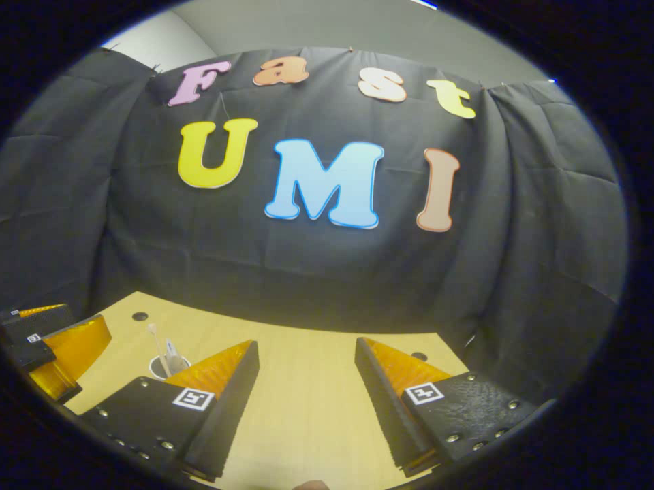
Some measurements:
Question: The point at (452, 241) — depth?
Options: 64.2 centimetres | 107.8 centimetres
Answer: 64.2 centimetres

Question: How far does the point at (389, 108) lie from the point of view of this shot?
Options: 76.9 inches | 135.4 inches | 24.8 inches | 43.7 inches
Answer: 24.8 inches

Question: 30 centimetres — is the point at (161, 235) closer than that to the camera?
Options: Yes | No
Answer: No

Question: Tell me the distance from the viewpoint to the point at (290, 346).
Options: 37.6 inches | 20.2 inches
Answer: 20.2 inches

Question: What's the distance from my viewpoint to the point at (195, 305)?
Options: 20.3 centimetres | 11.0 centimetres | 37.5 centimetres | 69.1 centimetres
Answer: 69.1 centimetres

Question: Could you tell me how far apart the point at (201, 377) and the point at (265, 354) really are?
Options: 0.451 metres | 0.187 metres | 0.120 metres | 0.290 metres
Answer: 0.451 metres

